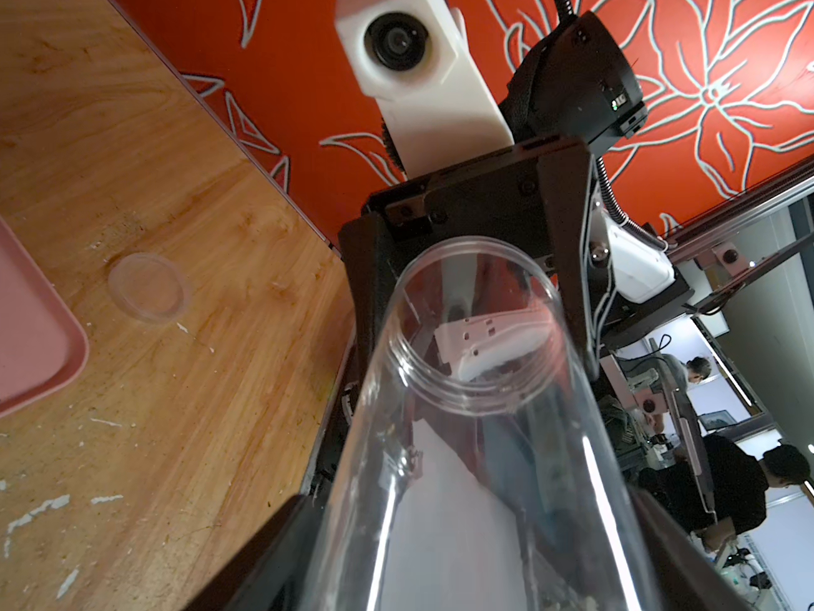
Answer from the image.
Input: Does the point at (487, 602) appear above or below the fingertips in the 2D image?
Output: below
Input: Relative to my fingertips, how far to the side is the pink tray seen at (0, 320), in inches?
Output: 12.5 in left
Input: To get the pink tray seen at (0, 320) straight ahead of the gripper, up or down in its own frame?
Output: down
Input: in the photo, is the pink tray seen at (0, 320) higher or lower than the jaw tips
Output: higher
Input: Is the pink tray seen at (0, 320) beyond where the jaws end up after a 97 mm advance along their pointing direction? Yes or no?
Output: yes
